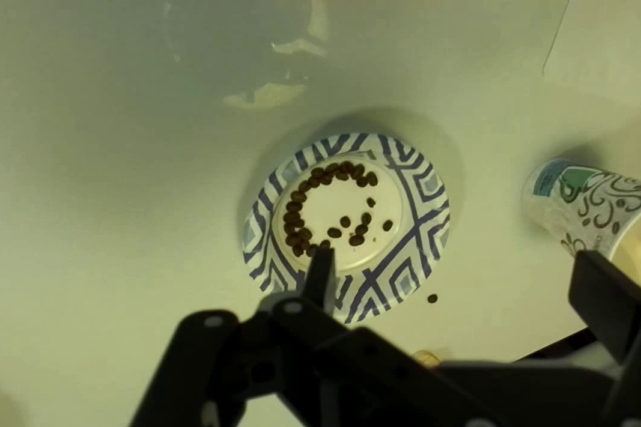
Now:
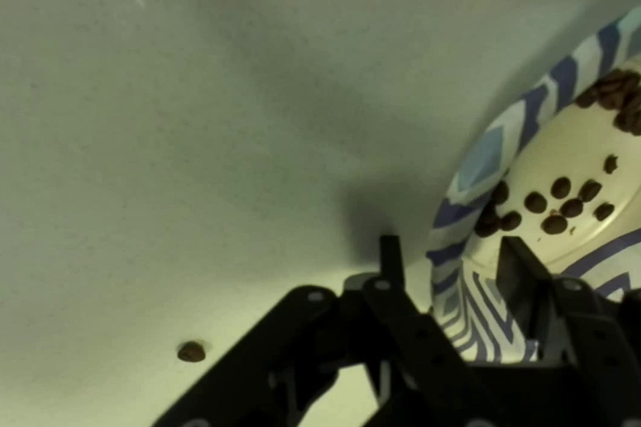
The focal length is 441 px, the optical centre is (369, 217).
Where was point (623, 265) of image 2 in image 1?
[407, 252]
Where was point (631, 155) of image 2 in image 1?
[379, 194]
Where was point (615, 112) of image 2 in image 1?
[351, 179]
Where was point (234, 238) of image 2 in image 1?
[179, 287]
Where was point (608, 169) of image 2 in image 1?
[371, 205]
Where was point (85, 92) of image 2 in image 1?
[100, 248]
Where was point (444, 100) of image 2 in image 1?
[249, 205]
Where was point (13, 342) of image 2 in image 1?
[103, 351]
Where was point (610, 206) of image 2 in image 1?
[389, 221]
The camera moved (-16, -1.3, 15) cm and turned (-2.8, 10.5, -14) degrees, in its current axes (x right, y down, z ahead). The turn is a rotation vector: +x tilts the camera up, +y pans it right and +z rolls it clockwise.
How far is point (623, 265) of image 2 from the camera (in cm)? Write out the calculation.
Match in image 1: (407, 252)
Lens distortion: small
With the camera's turn undone = (407, 252) rotated by (2.8, -10.5, 14) degrees = (320, 229)
Parallax in x = 320 − 623 = -303 px
Pixels from centre = 320 − 369 = -49 px
Depth = (focal length × move right − pixels from centre × move ahead) / parallax = (441 × (-16) − (-49) × 15) / (-303) = (-7056 − (-735)) / (-303) = -6321 / (-303) = 20.9 cm
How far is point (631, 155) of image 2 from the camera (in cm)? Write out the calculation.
Match in image 1: (379, 194)
Lens distortion: small
With the camera's turn undone = (379, 194) rotated by (2.8, -10.5, 14) degrees = (306, 165)
Parallax in x = 306 − 631 = -325 px
Pixels from centre = 306 − 369 = -63 px
Depth = (focal length × move right − pixels from centre × move ahead) / parallax = (441 × (-16) − (-63) × 15) / (-325) = (-7056 − (-945)) / (-325) = -6111 / (-325) = 18.8 cm
